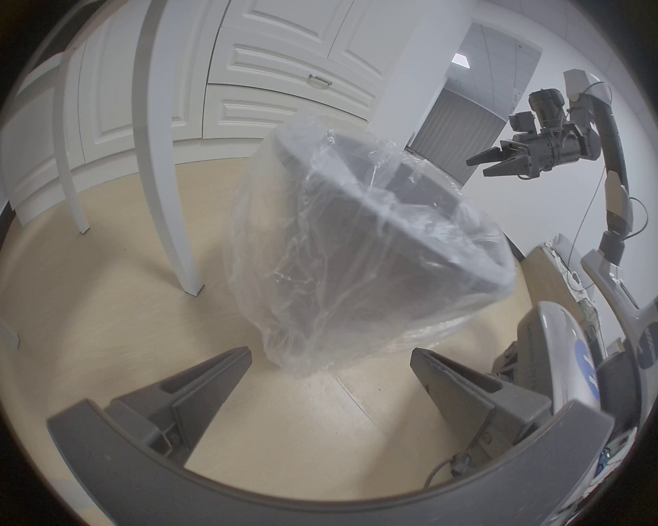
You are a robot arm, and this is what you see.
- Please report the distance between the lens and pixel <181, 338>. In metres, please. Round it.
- 0.19 metres, roughly.
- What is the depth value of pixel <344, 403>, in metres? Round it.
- It's roughly 0.21 metres from the lens.
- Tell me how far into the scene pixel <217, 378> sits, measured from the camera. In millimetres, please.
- Pixel <217, 378> sits about 60 millimetres away.
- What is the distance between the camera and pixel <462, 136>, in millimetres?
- It's about 3845 millimetres away.
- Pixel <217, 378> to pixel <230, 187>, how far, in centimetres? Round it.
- ~52 centimetres
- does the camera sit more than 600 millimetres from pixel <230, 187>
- no
